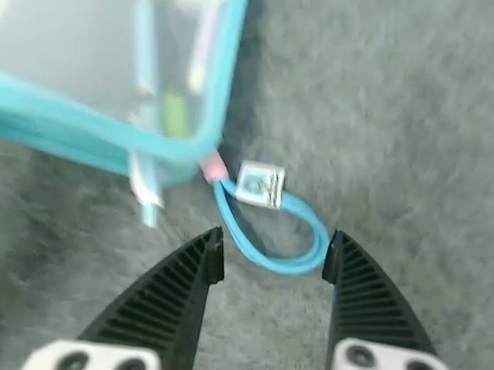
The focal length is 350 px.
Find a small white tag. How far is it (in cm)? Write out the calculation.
Position in the image: (260, 185)
Endpoints: (237, 180), (282, 188)
Apparent span = √((282 − 237)² + (188 − 180)²) = 46 px
Real span ≈ 3.1 cm
Distance from the camera = focal length × real span ÷ apparent span = 350 × 3.1 ÷ 46 = 23.6 cm
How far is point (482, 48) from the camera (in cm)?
25.7
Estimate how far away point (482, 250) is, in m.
0.24
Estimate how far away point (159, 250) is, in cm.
22.4
